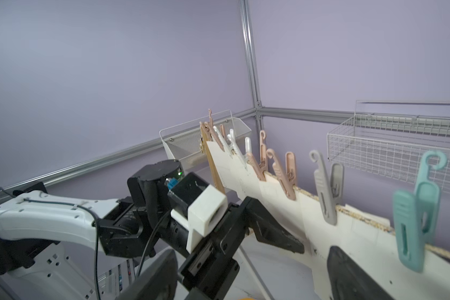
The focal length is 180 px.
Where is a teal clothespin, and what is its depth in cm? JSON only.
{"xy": [414, 206], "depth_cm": 11.3}
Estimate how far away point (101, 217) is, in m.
0.27
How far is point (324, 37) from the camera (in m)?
0.57
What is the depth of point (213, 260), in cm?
20.9
